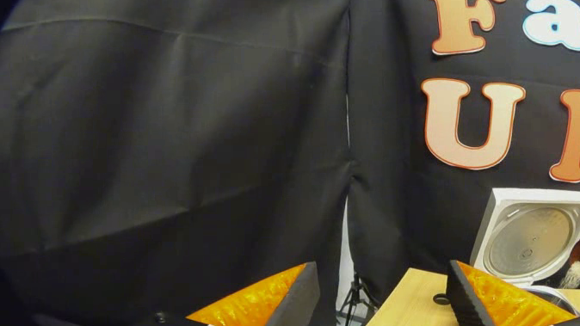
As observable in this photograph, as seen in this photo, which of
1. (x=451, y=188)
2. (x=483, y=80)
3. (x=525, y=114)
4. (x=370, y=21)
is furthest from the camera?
(x=370, y=21)

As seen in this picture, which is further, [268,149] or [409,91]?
[409,91]

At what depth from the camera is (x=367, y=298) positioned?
1.14m

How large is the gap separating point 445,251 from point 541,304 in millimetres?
917

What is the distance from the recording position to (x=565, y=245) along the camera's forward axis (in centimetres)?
30.1

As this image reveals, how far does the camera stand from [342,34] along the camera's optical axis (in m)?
0.91

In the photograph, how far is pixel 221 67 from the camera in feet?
1.84

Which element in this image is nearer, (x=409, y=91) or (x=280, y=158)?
(x=280, y=158)

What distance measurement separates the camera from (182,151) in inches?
20.54

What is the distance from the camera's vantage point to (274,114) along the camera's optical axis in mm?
701

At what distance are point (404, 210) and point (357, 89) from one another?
53.9 centimetres

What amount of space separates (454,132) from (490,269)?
49.7 centimetres

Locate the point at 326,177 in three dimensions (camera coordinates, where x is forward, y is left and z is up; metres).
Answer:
(0.924, -0.123, -0.056)

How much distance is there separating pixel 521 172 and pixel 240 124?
768mm

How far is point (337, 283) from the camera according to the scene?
113.1cm

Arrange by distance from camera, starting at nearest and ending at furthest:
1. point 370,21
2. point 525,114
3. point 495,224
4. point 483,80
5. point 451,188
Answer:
point 495,224 < point 525,114 < point 483,80 < point 451,188 < point 370,21

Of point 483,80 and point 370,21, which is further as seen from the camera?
point 370,21

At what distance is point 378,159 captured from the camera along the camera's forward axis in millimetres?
942

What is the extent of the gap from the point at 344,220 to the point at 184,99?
0.80 m

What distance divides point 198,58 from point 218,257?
1.604 feet

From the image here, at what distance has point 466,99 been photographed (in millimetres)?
669

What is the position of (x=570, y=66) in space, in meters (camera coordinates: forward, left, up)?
(0.412, -0.744, 0.317)

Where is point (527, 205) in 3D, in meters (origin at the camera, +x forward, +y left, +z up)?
(0.315, -0.370, -0.086)
